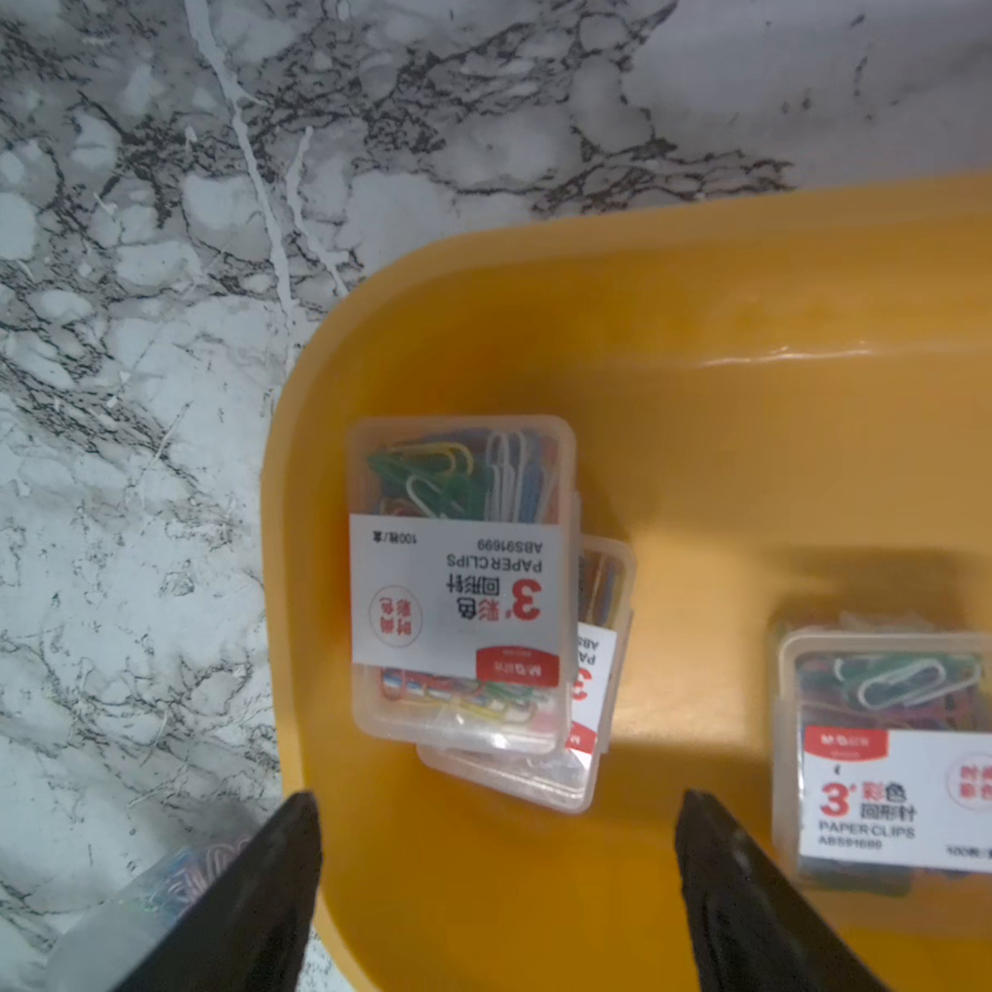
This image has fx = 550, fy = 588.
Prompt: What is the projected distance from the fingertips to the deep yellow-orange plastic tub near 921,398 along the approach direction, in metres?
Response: 0.067 m along the approach axis.

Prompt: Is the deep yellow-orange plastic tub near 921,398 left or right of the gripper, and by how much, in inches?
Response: 4.1 in to the right.

